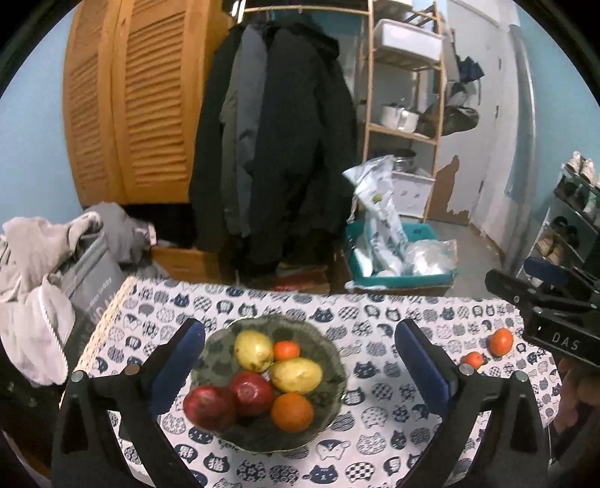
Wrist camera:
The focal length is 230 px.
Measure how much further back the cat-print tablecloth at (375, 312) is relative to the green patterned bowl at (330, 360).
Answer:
I'd say 4.0 inches.
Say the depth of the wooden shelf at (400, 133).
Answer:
26.9 inches, roughly.
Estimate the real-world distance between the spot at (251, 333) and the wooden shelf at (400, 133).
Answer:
30.8 inches
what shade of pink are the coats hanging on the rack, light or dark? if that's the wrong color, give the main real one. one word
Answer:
Black
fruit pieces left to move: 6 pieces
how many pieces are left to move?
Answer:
6 pieces
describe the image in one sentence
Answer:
A gripper is over a table with a cat-print cloth and a dish of fruit, with dark coats, a louvered wooden cabinet and a shelf rack in the background.
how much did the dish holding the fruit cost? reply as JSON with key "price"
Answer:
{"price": "can't tell from the photo"}
